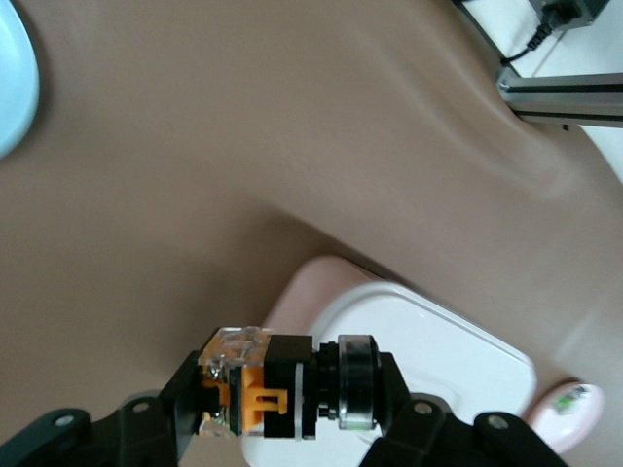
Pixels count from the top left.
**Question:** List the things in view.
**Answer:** Black gripper, light blue round object, white-lidded pink container, small pink-and-white object, metal frame, black cable, beige surface

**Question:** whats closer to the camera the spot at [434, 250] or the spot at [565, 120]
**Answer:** The spot at [565, 120].

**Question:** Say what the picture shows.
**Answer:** A black robotic gripper is seen from above over a beige surface, partly covering a pink container with a white top.

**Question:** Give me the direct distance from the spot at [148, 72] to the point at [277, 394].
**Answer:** 342 millimeters.

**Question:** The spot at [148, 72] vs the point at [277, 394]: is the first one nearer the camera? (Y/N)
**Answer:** N.

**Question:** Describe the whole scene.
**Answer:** A beige surface fills most of the view, with the edge of a light blue round object at the upper left and a metal frame with a black cable at the upper right. Near the bottom, a black gripper with orange and clear parts is in front of a pale pink container with a white top. A small rounded pink-and-white object with a green mark lies to the right of the container.

